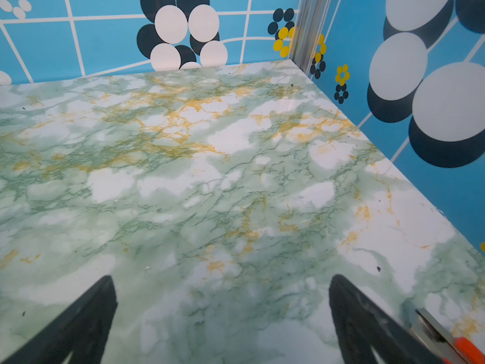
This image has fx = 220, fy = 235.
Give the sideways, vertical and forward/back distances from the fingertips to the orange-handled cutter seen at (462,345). Right 14.9 cm, down 7.0 cm, forward 1.0 cm
